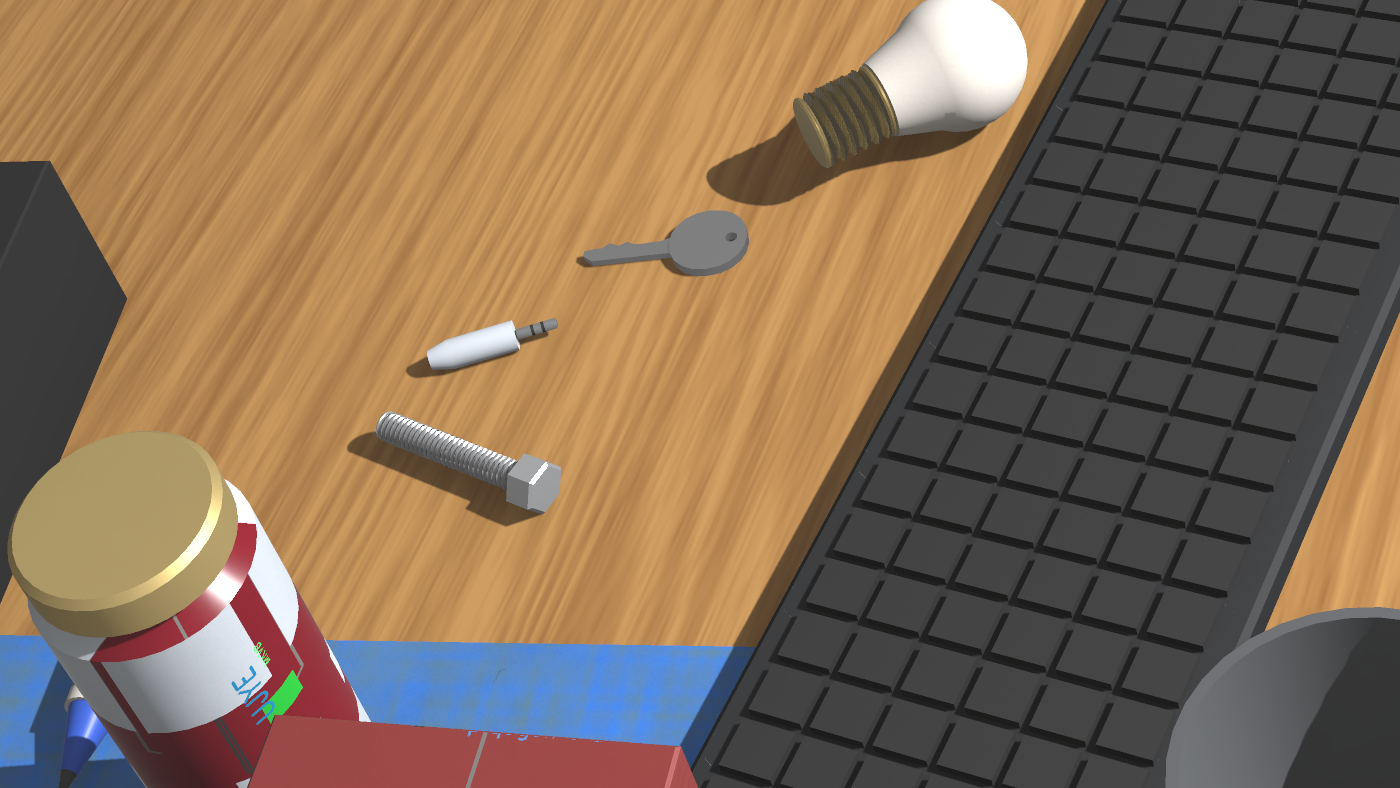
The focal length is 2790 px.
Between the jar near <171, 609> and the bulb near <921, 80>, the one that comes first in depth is the jar.
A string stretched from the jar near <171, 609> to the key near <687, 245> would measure 285 mm.
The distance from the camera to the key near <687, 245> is 910 mm.
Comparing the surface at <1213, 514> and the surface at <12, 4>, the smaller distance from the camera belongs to the surface at <1213, 514>.
